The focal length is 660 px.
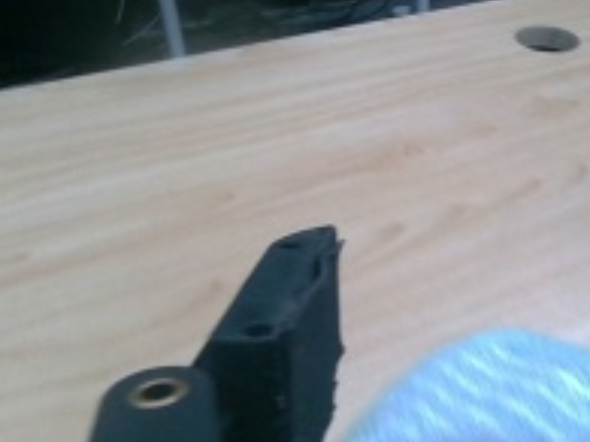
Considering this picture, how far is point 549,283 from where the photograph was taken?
0.928ft

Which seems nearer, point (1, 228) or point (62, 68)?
point (1, 228)

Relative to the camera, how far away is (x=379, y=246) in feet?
1.027

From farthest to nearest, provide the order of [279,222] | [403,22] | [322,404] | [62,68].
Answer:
1. [62,68]
2. [403,22]
3. [279,222]
4. [322,404]

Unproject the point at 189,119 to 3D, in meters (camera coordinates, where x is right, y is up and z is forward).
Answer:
(-0.061, 0.061, 0.417)

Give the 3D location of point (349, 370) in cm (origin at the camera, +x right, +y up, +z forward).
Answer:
(2.2, -5.9, 25.8)

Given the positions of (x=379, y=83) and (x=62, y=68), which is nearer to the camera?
(x=379, y=83)

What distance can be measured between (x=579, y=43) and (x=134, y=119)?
0.321m

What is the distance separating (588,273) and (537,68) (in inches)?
8.36

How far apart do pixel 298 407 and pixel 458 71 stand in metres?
0.406

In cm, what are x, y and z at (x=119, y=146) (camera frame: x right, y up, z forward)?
(-9.6, 4.2, 39.9)

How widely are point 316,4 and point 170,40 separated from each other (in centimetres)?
56.5

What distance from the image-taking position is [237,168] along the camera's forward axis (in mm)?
373

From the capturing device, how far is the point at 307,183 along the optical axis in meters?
0.358

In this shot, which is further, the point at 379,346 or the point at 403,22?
the point at 403,22

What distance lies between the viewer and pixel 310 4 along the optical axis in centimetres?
213.2

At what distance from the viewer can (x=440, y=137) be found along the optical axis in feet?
1.256

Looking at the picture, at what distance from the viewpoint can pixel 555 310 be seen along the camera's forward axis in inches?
10.66

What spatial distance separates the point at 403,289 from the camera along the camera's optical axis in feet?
0.951

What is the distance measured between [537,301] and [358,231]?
94mm

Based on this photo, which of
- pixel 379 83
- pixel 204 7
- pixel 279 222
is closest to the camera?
pixel 279 222

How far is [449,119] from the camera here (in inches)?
15.68

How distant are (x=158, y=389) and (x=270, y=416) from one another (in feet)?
0.043
